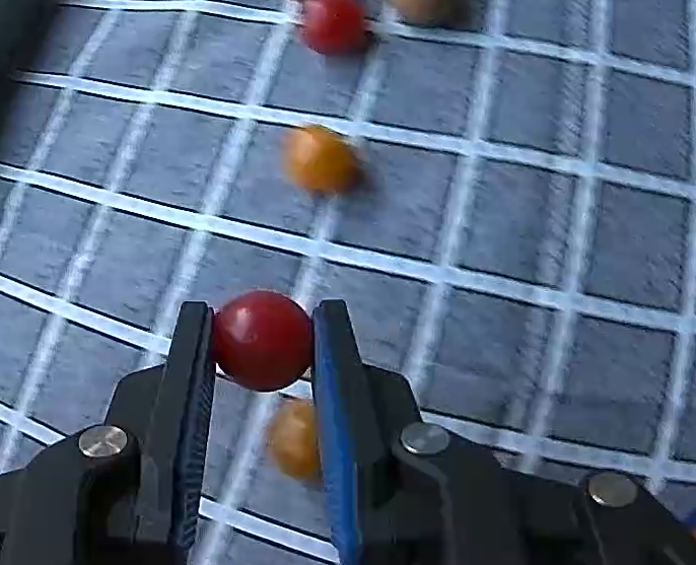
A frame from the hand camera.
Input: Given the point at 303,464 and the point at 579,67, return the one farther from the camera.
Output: the point at 579,67
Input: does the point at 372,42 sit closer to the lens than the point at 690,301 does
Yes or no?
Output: no
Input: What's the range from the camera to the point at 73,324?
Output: 0.196 m
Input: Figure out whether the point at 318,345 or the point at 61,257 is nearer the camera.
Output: the point at 318,345
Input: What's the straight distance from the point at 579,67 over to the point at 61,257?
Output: 0.193 m
